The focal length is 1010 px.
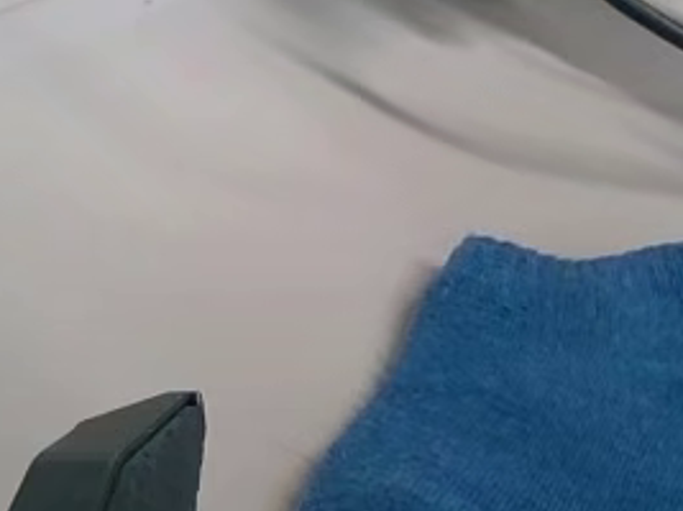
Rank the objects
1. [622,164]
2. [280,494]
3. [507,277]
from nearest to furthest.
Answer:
1. [280,494]
2. [507,277]
3. [622,164]

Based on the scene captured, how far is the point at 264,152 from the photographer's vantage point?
271 millimetres

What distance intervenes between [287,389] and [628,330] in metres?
0.077

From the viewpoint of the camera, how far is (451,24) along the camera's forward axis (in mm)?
340

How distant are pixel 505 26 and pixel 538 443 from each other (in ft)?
0.623

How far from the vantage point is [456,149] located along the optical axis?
0.931ft

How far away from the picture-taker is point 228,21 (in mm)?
324

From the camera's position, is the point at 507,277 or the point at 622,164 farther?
the point at 622,164

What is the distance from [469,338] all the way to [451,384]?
1.5 cm

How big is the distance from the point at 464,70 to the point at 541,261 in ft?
0.330

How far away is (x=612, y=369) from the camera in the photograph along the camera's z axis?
213 mm

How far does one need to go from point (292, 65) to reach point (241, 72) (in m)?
0.016

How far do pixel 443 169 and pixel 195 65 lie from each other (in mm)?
81

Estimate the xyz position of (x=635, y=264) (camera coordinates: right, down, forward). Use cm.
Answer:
(7.1, 0.2, 24.3)

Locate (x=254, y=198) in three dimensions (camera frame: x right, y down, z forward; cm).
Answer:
(-2.2, -1.4, 25.5)

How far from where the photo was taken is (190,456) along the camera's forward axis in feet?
0.327

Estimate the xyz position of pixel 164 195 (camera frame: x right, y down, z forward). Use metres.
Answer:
(-0.043, -0.014, 0.251)

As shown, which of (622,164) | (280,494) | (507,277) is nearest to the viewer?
(280,494)

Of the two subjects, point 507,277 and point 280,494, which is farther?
point 507,277

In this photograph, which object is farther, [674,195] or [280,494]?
[674,195]

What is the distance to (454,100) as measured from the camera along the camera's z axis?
0.995 feet

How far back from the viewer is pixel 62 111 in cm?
27.5

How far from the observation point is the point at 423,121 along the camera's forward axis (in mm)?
292
